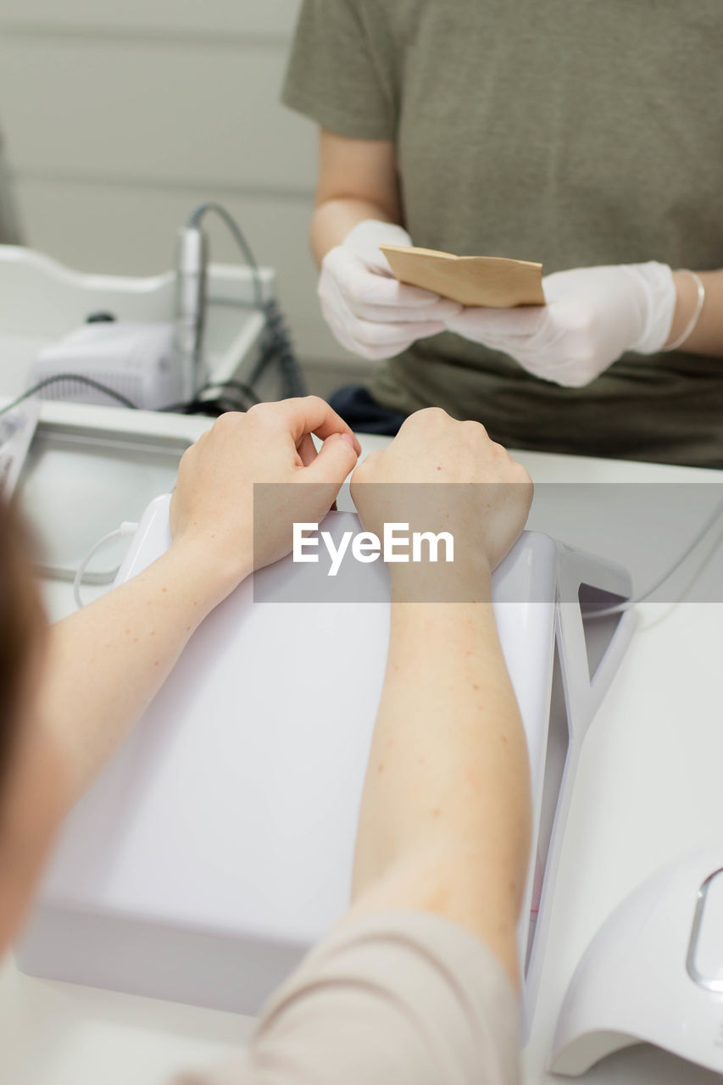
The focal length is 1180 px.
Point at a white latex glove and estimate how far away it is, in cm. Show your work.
Location: (580, 321)
Edge pixels: (449, 330), (675, 299)
Size in pixels = √((675 − 449)² + (330 − 299)²) = 228 px
Real size ≈ 16.6 cm
Distance = focal length × real size ÷ size in pixels = 1180 × 16.6 ÷ 228 = 85.9 cm
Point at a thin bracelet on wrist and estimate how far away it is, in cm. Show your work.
Location: (695, 314)
Edge pixels: (676, 349), (698, 275)
Size in pixels = √((698 − 676)² + (349 − 275)²) = 77 px
Real size ≈ 5.9 cm
Distance = focal length × real size ÷ size in pixels = 1180 × 5.9 ÷ 77 = 90.4 cm
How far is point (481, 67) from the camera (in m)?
0.91
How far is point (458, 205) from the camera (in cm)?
95.9
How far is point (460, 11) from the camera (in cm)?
90.2
